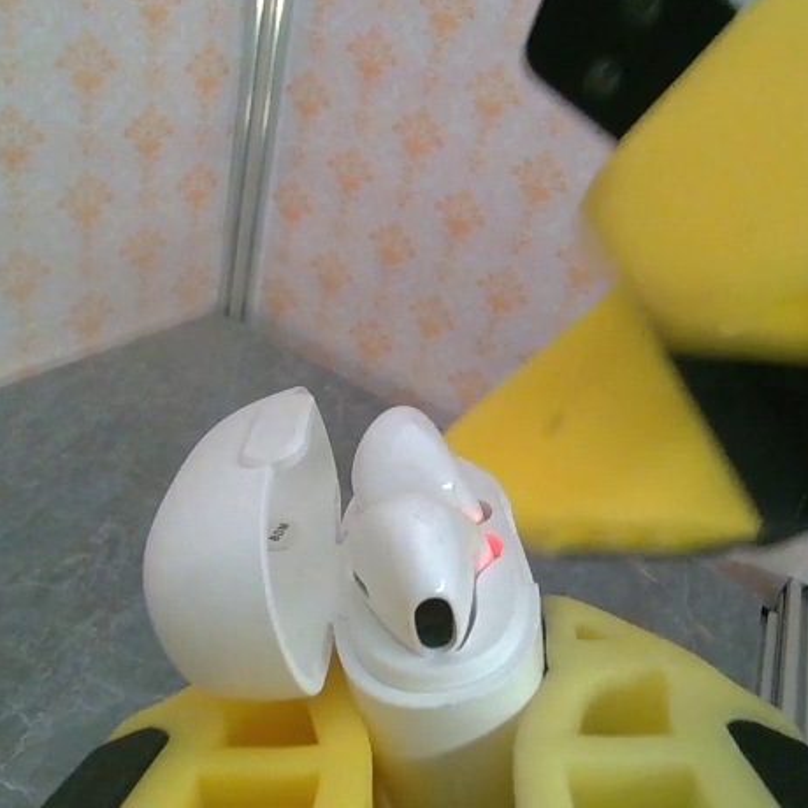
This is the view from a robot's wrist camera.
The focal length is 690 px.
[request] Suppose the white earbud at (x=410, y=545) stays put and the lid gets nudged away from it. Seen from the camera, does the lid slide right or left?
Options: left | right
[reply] left
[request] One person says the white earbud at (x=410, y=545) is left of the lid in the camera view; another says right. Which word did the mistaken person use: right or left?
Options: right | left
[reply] left
